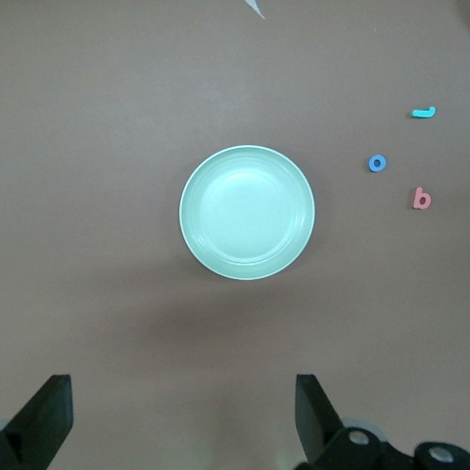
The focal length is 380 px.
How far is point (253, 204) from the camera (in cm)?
57.2
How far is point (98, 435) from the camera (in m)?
0.638
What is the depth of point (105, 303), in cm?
59.9
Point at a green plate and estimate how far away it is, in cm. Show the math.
Location: (247, 212)
Edge pixels: (216, 273), (277, 151)
Apparent size = √((277 - 216)² + (273 - 151)²) = 136 px
Actual size ≈ 19.8 cm
Depth = focal length × actual size / apparent size = 380 × 19.8 / 136 = 55.3 cm
